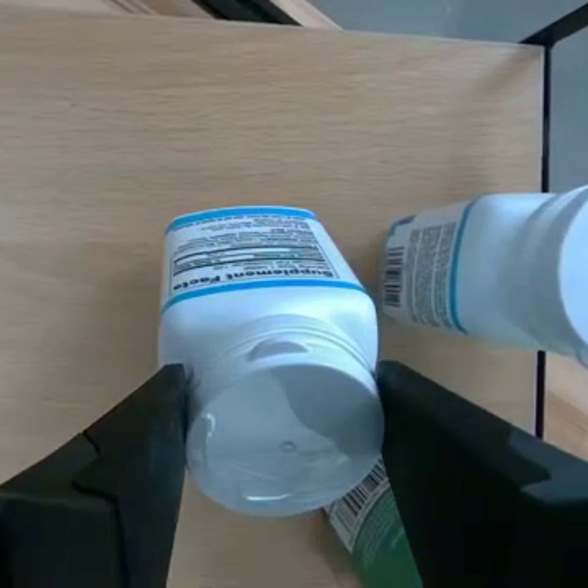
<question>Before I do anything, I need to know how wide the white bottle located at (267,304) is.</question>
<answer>roughly 4.0cm</answer>
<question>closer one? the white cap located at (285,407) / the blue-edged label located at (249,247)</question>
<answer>the white cap</answer>
